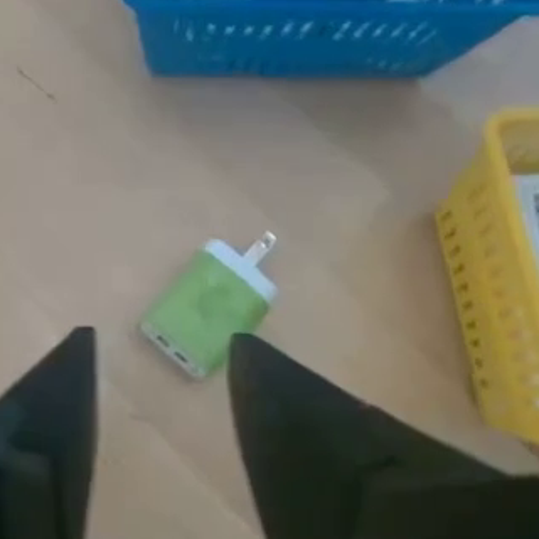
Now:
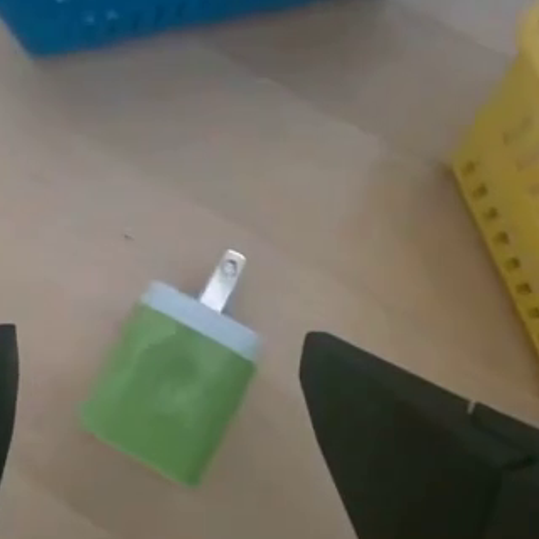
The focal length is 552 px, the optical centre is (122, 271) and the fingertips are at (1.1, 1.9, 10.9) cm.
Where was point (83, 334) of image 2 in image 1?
[150, 272]
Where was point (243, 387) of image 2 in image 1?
[259, 318]
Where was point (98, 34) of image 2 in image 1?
[203, 68]
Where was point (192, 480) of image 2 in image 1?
[209, 375]
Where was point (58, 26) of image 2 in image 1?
[177, 56]
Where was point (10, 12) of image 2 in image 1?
[149, 39]
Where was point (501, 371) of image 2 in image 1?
[439, 363]
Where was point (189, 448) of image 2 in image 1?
[214, 348]
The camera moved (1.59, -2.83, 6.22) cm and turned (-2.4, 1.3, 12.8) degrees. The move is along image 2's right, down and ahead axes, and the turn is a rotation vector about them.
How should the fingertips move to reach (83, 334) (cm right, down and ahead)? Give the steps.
Match in image 1: (150, 272)
Lens distortion: small
With the camera's turn undone = (150, 272) rotated by (2.4, -1.3, -12.8) degrees = (135, 244)
Parallax in y = 244 − 334 = -90 px
Pixels from centre = 244 − 271 = -27 px
Depth = (focal length × move down − pixels from centre × move ahead) ÷ parallax = (552 × (-2.83) − (-27) × 6.22) ÷ (-90) = (-1562.16 − (-167.94)) ÷ (-90) = -1394.22 ÷ (-90) = 15.5 cm
Right of the camera = (x − centre x) × depth ÷ focal length = (83 − 122) × 15.5 ÷ 552 = -1.1 cm
Down from the camera = (y − centre y) × depth ÷ focal length = (334 − 271) × 15.5 ÷ 552 = 1.8 cm
From the fingertips = (right, down, depth) − fingertips = (-1.1, 1.8, 15.5) − (1.1, 1.9, 10.9) = (-2.2, -0.1, 4.6) cm
Between the fingers? no
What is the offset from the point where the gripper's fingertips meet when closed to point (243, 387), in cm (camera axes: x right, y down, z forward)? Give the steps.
Match in image 1: (259, 318)
Lens distortion: small
With the camera's turn undone = (259, 318) rotated by (2.4, -1.3, -12.8) degrees = (250, 265)
Parallax in y = 265 − 387 = -122 px
Pixels from centre = 265 − 271 = -6 px
Depth = (focal length × move down − pixels from centre × move ahead) ÷ parallax = (552 × (-2.83) − (-6) × 6.22) ÷ (-122) = (-1562.16 − (-37.32)) ÷ (-122) = -1524.84 ÷ (-122) = 12.5 cm
Right of the camera = (x − centre x) × depth ÷ focal length = (243 − 122) × 12.5 ÷ 552 = 2.7 cm
Down from the camera = (y − centre y) × depth ÷ focal length = (387 − 271) × 12.5 ÷ 552 = 2.6 cm
From the fingertips = (right, down, depth) − fingertips = (2.7, 2.6, 12.5) − (1.1, 1.9, 10.9) = (1.6, 0.7, 1.6) cm
Between the fingers? maybe
